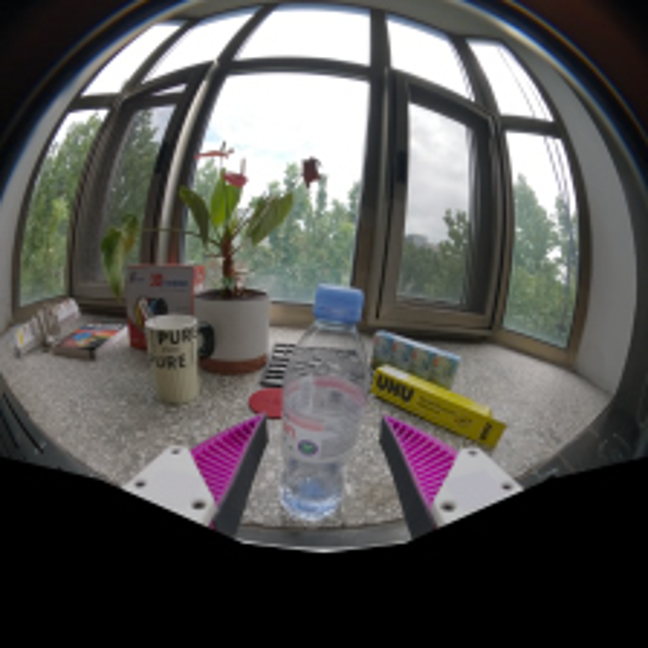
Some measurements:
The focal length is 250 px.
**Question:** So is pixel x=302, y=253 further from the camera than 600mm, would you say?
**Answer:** yes

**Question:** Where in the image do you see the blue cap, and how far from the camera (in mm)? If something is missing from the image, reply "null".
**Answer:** x=339, y=302, 153mm

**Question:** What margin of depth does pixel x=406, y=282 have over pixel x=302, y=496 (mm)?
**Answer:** about 727mm

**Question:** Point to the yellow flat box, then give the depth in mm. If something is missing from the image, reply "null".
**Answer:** x=441, y=409, 361mm

